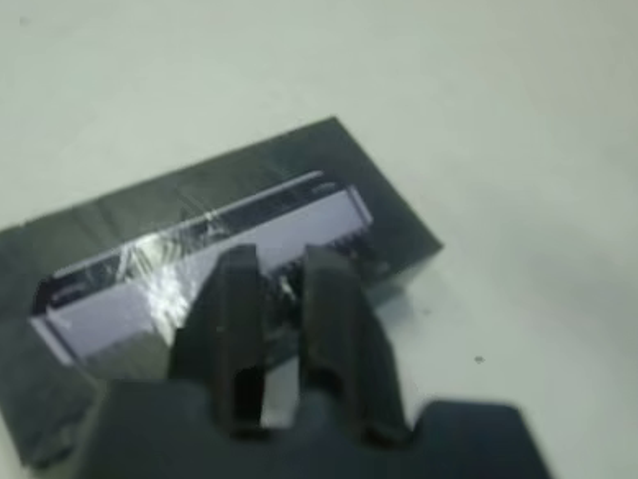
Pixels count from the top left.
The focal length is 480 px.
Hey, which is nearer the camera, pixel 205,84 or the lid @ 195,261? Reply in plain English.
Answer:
Of the lid @ 195,261 and pixel 205,84, the one nearer the lens is the lid @ 195,261.
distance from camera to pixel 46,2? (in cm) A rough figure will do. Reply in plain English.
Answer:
Pixel 46,2 appears at a camera distance of 19 cm.
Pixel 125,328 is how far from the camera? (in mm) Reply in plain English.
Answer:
From where the picture was taken, pixel 125,328 is about 98 mm away.
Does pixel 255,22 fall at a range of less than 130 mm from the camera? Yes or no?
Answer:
No.
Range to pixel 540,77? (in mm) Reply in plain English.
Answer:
The z-distance from the camera to pixel 540,77 is 244 mm.
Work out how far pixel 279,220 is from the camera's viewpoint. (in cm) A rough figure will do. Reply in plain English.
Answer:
The z-distance from the camera to pixel 279,220 is 12 cm.
